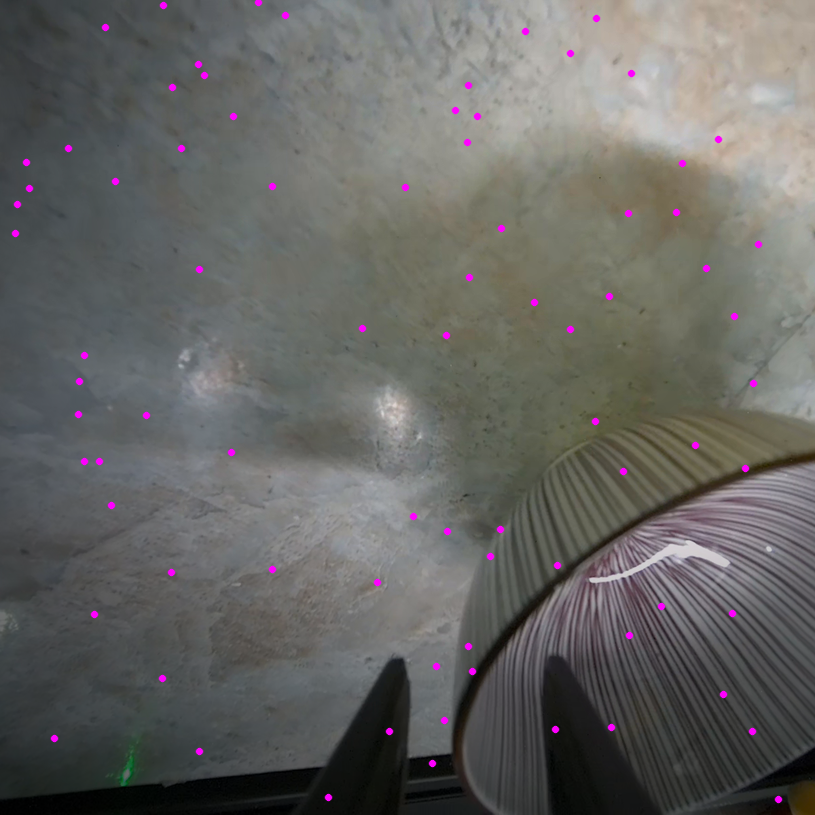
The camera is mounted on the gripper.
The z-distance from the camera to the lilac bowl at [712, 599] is 0.138 m.
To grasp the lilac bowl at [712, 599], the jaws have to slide right.
